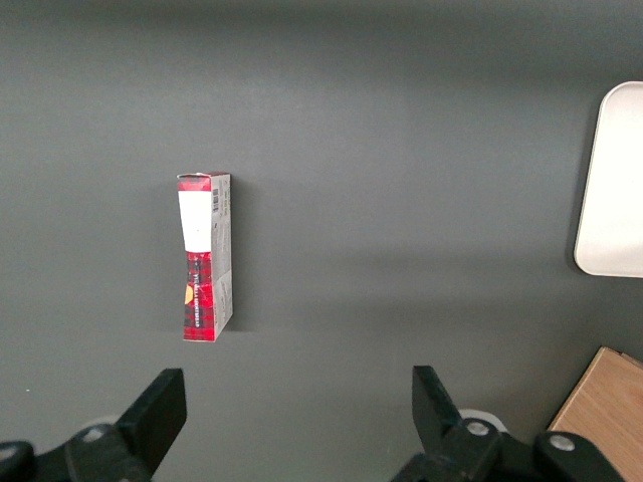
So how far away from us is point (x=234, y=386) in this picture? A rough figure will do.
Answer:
0.59 meters
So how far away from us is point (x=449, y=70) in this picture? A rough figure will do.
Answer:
0.50 meters
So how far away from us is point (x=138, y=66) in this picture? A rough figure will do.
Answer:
0.50 meters
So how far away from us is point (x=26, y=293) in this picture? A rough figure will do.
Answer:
0.56 meters
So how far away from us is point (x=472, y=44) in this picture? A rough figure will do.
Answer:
0.50 meters
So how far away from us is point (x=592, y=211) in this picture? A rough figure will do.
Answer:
0.54 meters
